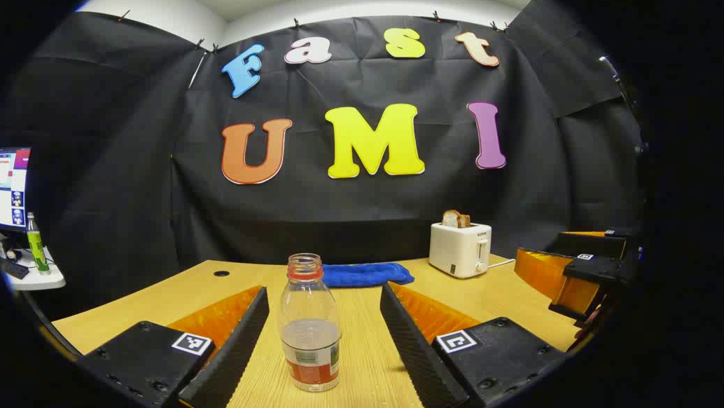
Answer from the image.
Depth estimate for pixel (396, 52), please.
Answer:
73.8 centimetres
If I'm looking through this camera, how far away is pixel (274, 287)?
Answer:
51.0 centimetres
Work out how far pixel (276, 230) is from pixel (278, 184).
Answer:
17.5 centimetres
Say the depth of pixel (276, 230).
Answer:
69.1 centimetres
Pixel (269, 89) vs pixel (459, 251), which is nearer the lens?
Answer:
pixel (459, 251)
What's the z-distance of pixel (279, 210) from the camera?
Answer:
69.1 centimetres
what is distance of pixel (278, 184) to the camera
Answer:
69.7 centimetres
